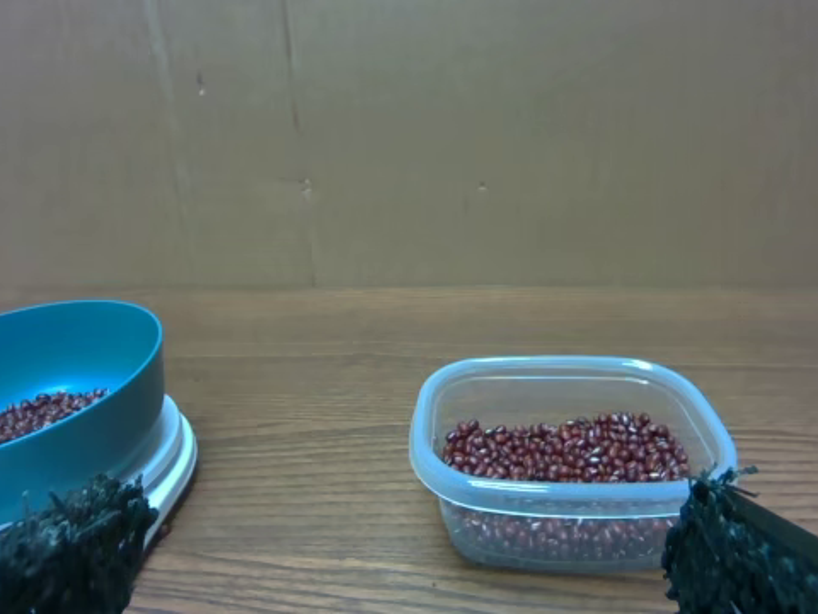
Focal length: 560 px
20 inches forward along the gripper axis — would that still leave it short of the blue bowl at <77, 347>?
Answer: No
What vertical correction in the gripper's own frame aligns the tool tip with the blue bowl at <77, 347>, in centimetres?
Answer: You'd move 11.5 centimetres down.
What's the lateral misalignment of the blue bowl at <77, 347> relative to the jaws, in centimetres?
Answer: Approximately 23.8 centimetres left.
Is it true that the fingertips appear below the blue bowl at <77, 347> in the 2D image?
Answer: Yes.
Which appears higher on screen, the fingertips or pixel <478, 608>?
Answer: In the image, the fingertips appear higher than pixel <478, 608>.
